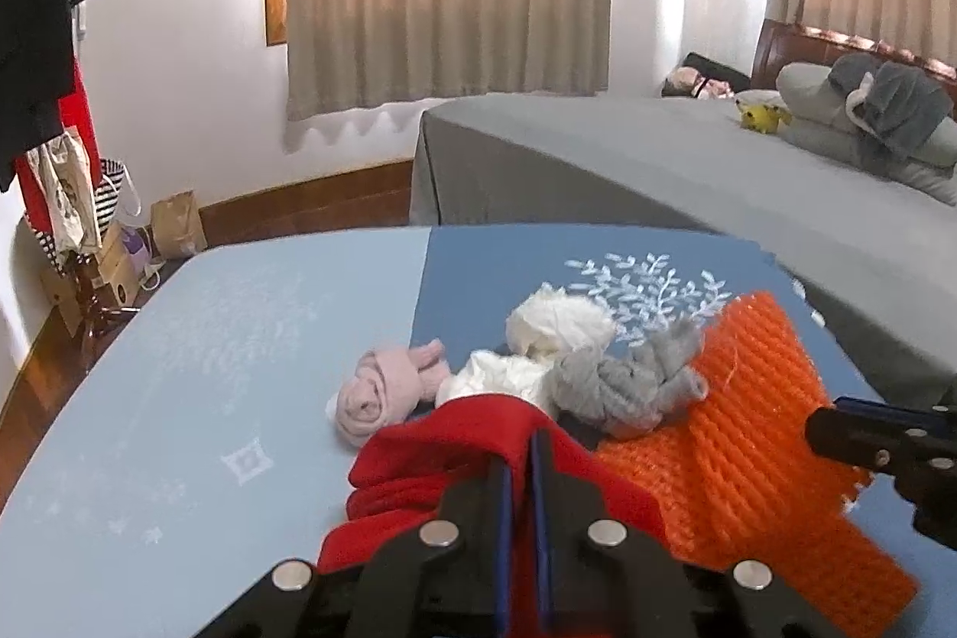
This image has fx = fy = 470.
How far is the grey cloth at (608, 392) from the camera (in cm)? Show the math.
True span ~ 6.4 cm
Edges: (558, 407), (690, 368)
Span in the image = sqrt((690 - 558)**2 + (407 - 368)**2) = 138 px
Distance from the camera = focal length * true span / span in the image = 470 * 6.4 / 138 = 21.8 cm
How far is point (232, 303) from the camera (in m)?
0.333
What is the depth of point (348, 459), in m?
0.215
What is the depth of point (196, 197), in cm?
161.6
